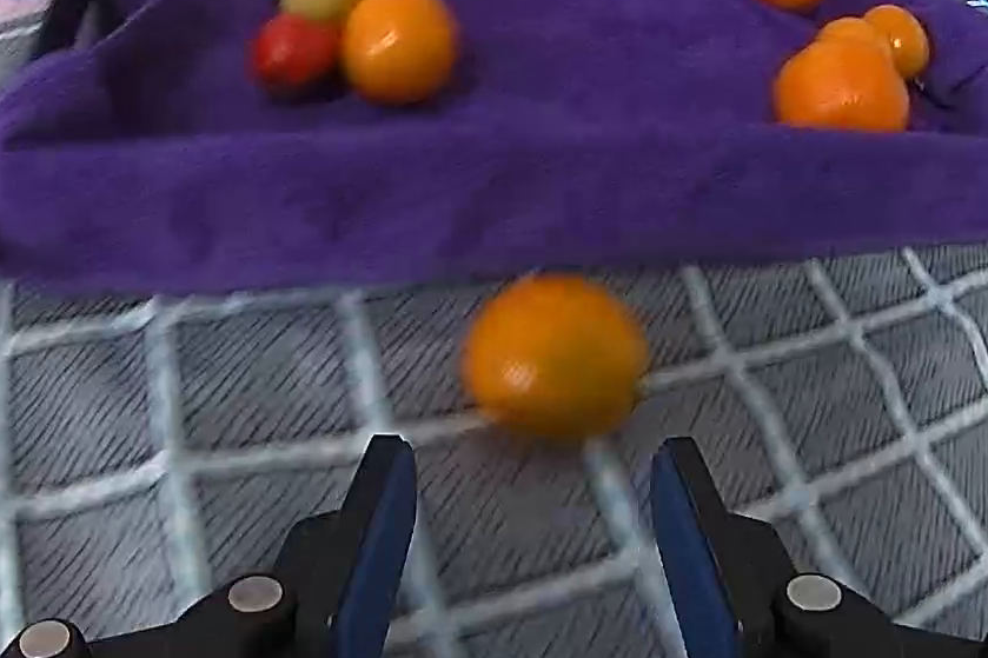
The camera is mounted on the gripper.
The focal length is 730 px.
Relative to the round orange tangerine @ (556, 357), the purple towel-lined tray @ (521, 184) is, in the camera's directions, 7 mm to the left, 33 mm up and 23 mm forward.
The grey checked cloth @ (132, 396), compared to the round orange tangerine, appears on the left side in the image.
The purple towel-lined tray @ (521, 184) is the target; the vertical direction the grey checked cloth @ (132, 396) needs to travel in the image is up.
